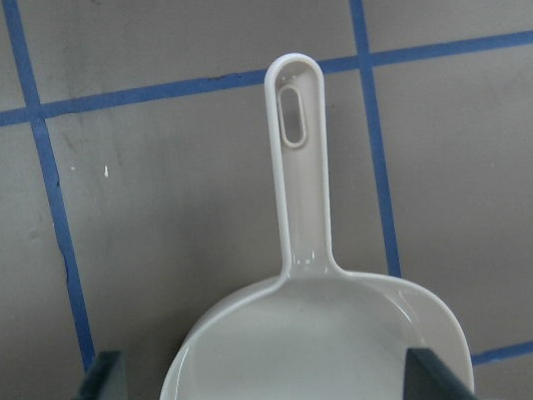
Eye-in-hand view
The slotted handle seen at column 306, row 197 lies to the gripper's right.
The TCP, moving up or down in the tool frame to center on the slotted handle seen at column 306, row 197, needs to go 3.6 cm up.
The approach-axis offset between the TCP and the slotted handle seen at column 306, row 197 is 14.3 cm.
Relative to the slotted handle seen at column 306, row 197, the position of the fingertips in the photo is lower.
